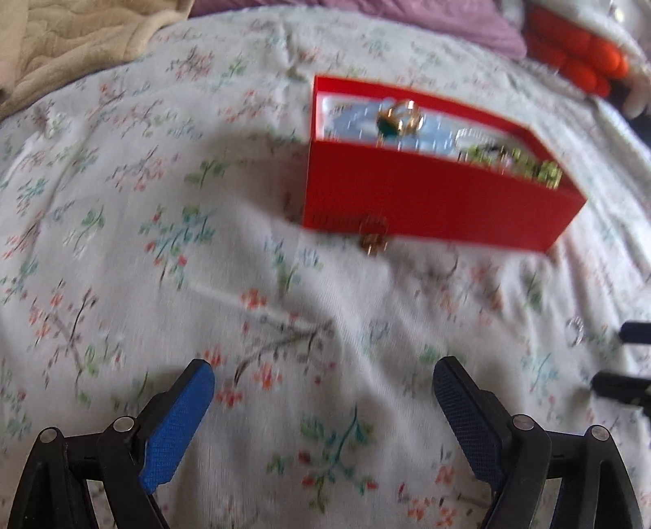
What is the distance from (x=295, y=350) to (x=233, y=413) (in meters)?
0.038

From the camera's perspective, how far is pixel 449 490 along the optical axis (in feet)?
0.317

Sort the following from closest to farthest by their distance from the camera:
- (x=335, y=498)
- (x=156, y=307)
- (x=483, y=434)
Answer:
1. (x=483, y=434)
2. (x=335, y=498)
3. (x=156, y=307)

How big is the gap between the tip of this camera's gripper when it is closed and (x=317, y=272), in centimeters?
3.8

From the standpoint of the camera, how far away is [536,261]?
0.172m

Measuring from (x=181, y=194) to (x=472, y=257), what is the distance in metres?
0.180

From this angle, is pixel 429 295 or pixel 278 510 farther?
pixel 429 295

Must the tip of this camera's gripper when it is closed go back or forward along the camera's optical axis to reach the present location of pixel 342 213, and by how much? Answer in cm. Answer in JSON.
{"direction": "forward", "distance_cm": 2.4}

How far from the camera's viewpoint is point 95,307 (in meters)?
0.119

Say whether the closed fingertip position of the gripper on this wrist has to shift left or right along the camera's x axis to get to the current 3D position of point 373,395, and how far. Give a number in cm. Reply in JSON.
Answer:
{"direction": "right", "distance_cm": 2.0}

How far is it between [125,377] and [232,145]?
6.39 inches

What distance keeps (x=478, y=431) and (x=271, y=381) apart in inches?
3.18

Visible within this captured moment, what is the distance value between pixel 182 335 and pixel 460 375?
0.114 m

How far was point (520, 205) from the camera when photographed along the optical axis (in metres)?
0.144

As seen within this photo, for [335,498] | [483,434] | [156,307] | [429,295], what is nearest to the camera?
[483,434]

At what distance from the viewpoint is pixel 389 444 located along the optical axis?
0.106m

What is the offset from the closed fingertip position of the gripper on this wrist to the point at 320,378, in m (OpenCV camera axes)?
(-0.002, 0.009, -0.013)

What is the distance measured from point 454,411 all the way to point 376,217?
105mm

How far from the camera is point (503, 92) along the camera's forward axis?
326mm

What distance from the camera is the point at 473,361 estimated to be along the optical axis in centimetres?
13.0

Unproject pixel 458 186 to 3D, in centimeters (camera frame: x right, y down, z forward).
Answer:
(6.8, -4.4, 13.7)

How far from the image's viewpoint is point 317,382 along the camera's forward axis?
11.6cm

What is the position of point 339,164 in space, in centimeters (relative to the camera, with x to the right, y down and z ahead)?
(0.6, -5.0, 12.9)

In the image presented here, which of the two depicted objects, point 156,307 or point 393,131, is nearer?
point 156,307

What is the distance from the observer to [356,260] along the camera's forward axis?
0.155 m

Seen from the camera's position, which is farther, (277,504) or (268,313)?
(268,313)

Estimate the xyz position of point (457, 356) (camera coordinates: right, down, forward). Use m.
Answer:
(0.065, 0.041, 0.132)
